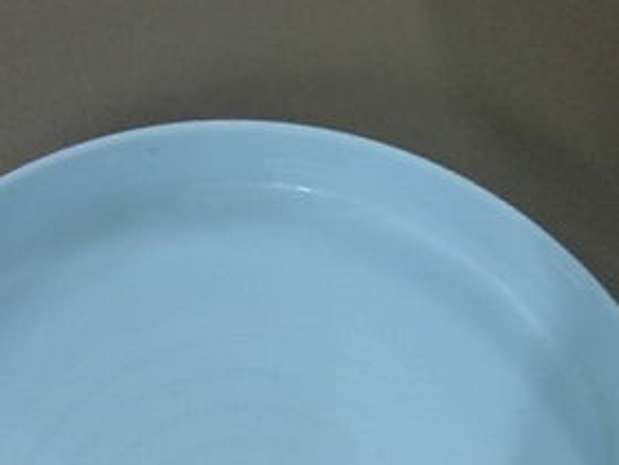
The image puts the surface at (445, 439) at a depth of 8.2 inches.
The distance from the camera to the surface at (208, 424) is 8.3 inches.
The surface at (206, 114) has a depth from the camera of 8.5 inches.
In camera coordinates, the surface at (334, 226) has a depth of 8.1 inches.
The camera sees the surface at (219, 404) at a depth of 8.3 inches.
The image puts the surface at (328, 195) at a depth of 8.0 inches.
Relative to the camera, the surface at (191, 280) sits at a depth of 8.3 inches.
